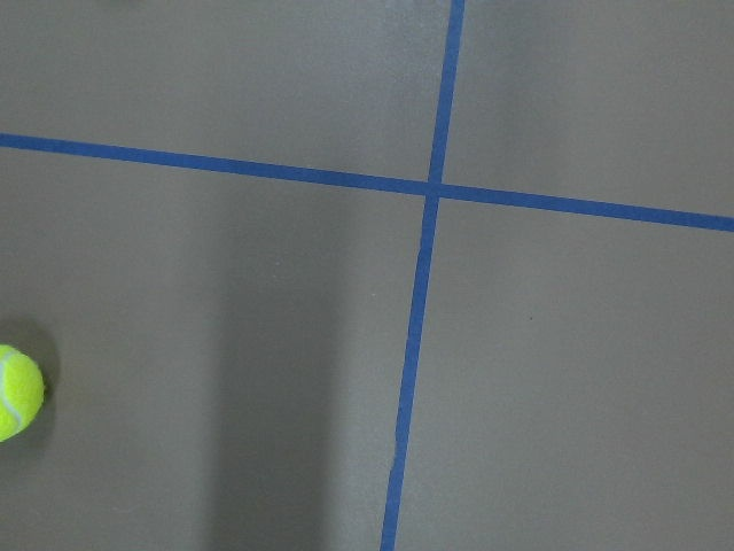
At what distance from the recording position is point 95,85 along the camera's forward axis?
1.321 ft

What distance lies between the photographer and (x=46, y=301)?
0.402 m

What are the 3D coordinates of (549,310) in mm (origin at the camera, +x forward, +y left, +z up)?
(385, -133, -27)

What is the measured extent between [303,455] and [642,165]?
326 millimetres

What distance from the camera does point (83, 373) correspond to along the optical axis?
40.0cm

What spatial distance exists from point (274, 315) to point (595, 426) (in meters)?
0.248

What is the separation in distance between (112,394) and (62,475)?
2.90 inches

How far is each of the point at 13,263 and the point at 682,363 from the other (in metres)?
0.504

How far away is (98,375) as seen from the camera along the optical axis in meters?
0.399

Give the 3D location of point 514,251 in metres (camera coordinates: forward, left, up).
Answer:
(0.387, -0.108, 0.016)

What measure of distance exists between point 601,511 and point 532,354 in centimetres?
12.3

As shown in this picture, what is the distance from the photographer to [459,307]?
1.274 feet

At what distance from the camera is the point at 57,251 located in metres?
0.402

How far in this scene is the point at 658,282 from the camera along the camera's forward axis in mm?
382

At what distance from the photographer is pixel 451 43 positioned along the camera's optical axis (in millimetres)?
391

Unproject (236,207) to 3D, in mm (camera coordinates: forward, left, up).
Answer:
(396, 98, 50)

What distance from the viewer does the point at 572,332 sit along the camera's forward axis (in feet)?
1.261

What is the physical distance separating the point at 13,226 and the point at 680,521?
542 mm
